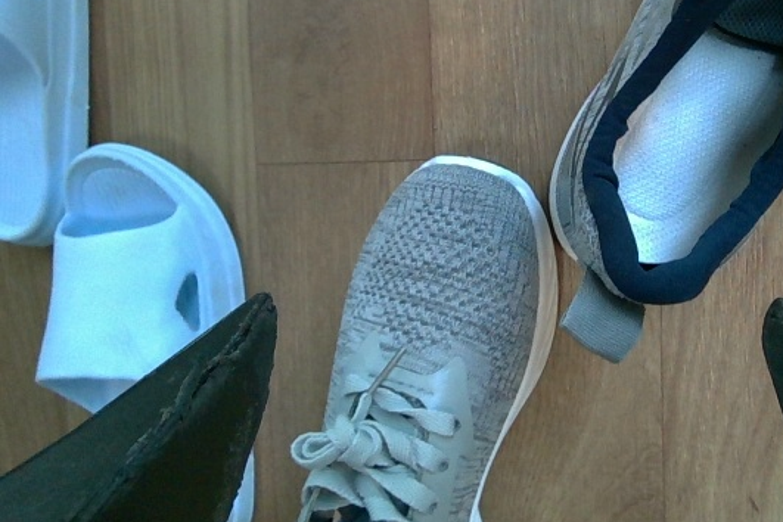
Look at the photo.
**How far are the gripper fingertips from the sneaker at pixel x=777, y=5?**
The gap from the gripper tips to the sneaker at pixel x=777, y=5 is around 17.4 cm.

